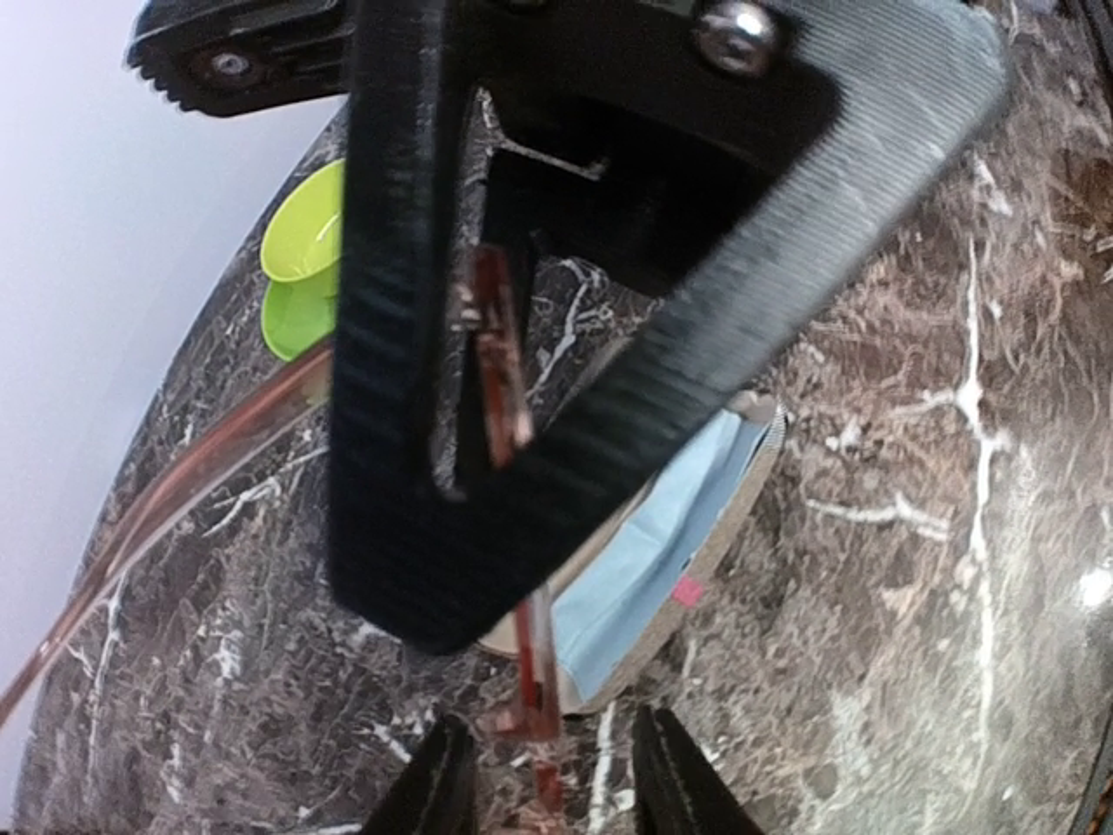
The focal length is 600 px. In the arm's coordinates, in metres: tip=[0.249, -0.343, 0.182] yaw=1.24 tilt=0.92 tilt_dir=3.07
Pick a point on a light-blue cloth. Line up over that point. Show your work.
Light-blue cloth: at (600, 616)
Where the gripper would land: (683, 704)
Gap right in the picture ≈ -0.031 m
Gap up in the picture ≈ 0.041 m
Picture right, in the arm's axes = (cos(yaw), sin(yaw)) = (cos(1.24), sin(1.24)) = (0.325, 0.946)
Picture up, in the arm's axes = (-sin(yaw), cos(yaw)) = (-0.946, 0.325)
Move = gap right × picture right + gap up × picture up = -0.031 × (0.325, 0.946) + 0.041 × (-0.946, 0.325) = (-0.049, -0.016) m
New position = tip + move = (0.249, -0.343) + (-0.049, -0.016) = (0.200, -0.359) m
Length of the move = √((-0.049)² + (-0.016)²) = 0.052 m
Lined up already (within 0.02 m)? 0.052 ≥ 0.02, so no
